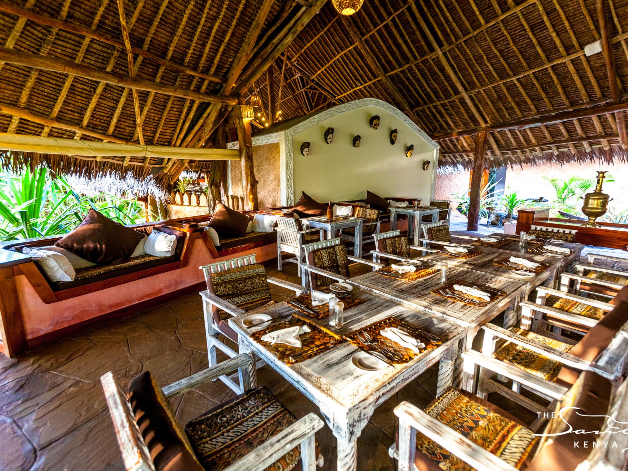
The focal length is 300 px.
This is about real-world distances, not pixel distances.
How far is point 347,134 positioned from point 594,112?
15.3 feet

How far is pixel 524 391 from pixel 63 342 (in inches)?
150

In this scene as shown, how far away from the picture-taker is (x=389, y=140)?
7436mm

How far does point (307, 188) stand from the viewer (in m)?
6.23

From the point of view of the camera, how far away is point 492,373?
2210 mm

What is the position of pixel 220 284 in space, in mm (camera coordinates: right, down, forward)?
(-669, 351, 2168)

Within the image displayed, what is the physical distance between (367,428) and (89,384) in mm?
2010

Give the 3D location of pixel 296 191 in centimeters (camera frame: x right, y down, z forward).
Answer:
(-34, -89, 605)

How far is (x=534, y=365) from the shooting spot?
163 centimetres

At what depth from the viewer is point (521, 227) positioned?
4.62 meters

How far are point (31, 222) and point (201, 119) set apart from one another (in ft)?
11.1

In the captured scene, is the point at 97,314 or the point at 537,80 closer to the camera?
the point at 97,314

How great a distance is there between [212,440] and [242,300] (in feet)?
3.64

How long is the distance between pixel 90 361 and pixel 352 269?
10.9ft

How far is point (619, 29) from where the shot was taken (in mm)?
4510

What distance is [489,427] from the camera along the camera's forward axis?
1.22m

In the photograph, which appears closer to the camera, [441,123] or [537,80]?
[537,80]

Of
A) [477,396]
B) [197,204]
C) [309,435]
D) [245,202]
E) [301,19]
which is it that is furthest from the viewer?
[197,204]

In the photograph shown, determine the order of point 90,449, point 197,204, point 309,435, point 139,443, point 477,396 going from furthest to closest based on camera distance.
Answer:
point 197,204
point 90,449
point 477,396
point 309,435
point 139,443

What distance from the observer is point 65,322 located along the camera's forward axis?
112 inches

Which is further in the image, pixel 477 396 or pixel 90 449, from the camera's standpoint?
pixel 90 449

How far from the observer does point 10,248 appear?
3.04 meters

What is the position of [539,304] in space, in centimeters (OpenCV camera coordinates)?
(148, 45, 192)
